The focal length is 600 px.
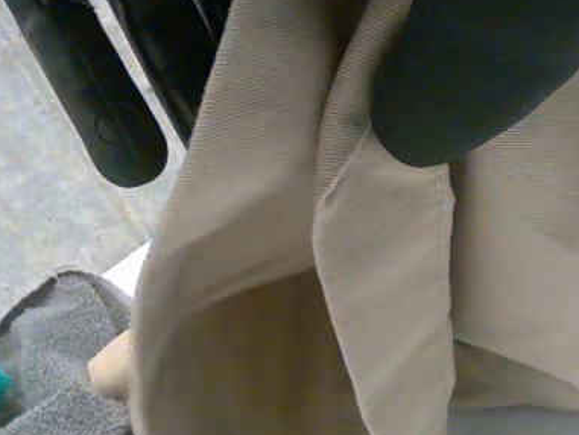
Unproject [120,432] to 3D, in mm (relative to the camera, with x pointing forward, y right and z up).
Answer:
(307, -84, -107)

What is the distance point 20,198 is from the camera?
25.70 inches

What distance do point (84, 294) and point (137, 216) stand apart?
12.32 inches

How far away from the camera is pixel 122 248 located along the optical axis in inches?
28.13

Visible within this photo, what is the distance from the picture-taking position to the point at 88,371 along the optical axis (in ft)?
1.186

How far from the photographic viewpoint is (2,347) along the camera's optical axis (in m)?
0.429

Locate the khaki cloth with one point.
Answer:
[304,256]

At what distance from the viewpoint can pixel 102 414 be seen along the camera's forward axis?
0.314 metres

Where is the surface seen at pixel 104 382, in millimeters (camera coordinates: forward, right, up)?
(339, -103, -91)

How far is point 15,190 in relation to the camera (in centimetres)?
65.0

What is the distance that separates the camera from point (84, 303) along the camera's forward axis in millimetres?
411

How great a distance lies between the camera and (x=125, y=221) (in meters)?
0.714
